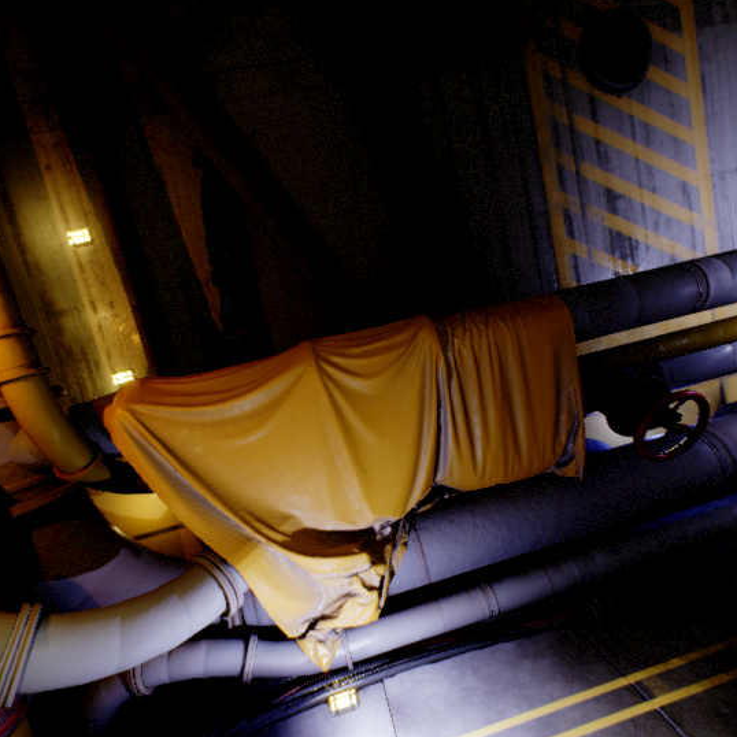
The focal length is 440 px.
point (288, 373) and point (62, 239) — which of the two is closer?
point (288, 373)

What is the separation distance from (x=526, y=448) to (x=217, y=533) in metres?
2.62

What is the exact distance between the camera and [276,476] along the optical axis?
10.8 feet

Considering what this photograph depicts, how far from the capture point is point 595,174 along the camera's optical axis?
198 inches

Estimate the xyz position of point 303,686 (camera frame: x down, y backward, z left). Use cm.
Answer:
(234, -309, 47)

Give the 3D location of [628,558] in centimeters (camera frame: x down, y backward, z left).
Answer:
(155, -348, -210)

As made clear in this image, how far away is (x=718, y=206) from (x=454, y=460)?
4.61m

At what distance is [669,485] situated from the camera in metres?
3.97

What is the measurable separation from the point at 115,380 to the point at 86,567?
1763 millimetres

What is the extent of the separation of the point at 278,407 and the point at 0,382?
5.62ft

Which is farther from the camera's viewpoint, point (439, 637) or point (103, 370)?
point (103, 370)

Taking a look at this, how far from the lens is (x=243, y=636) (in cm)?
331

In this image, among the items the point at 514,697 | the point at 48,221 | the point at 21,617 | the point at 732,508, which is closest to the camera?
the point at 21,617

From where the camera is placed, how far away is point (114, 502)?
4.42 meters

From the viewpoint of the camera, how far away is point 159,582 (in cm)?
346

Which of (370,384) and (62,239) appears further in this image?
(62,239)

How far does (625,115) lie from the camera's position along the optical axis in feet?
16.5

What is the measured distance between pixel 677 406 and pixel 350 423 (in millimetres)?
2820

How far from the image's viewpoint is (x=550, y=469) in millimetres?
4035

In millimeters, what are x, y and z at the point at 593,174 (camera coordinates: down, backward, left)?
(-2143, -5020, -2521)

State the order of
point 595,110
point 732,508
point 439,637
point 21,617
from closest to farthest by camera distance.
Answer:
point 21,617 < point 439,637 < point 732,508 < point 595,110

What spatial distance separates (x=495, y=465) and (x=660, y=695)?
181 centimetres

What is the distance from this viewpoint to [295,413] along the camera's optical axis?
334cm
